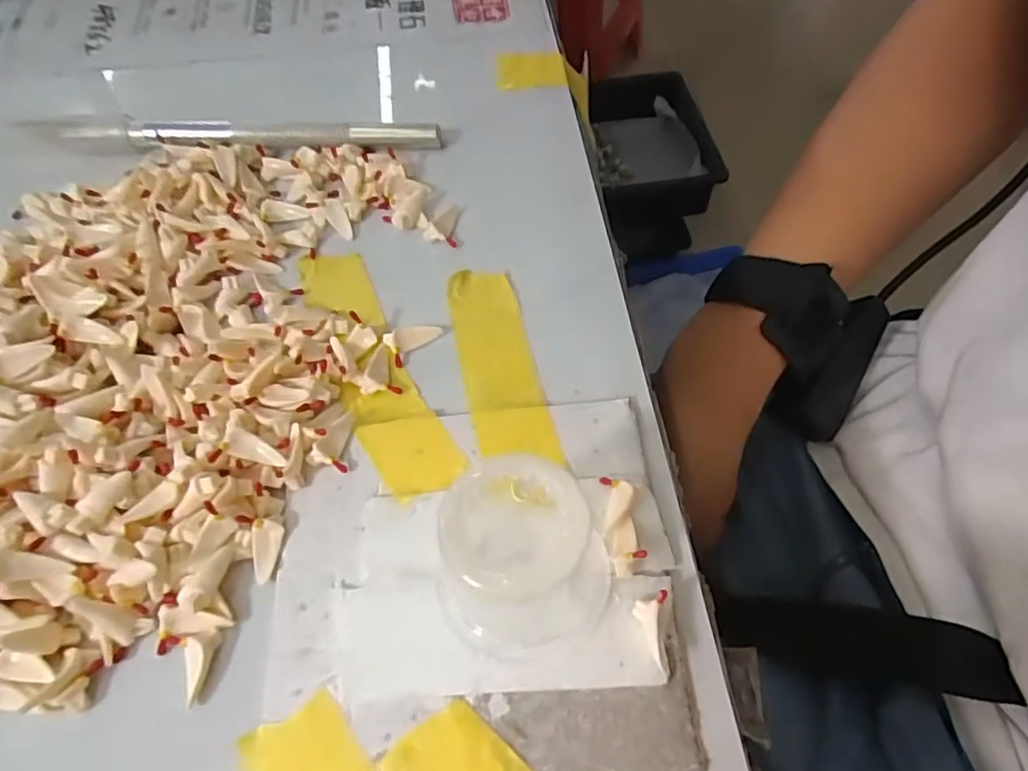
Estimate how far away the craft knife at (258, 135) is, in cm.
21.1
